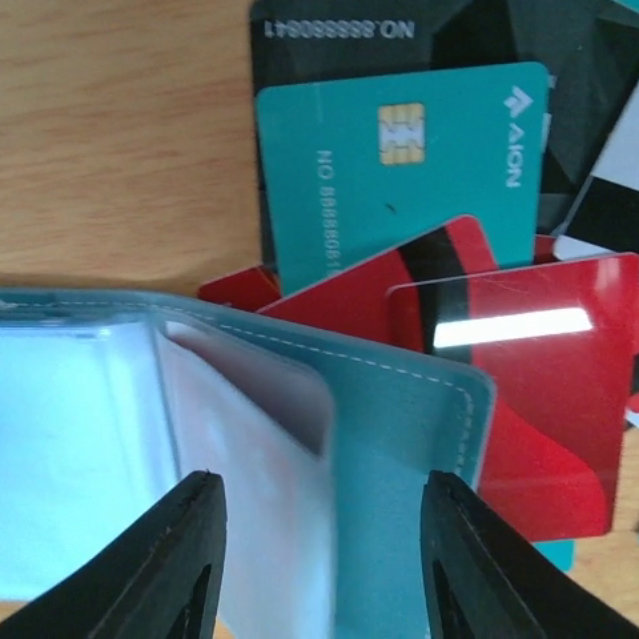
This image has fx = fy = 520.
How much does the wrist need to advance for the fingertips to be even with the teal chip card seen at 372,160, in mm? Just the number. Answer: 34
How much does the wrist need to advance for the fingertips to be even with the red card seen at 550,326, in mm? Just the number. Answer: 33
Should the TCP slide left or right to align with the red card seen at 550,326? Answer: right
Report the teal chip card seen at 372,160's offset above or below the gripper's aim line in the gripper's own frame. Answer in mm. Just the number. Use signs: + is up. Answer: 55
